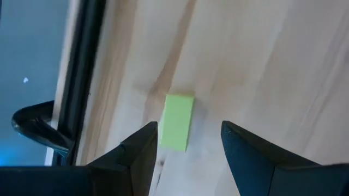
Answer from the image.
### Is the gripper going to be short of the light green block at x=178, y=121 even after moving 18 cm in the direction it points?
no

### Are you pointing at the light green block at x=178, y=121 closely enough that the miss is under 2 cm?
no

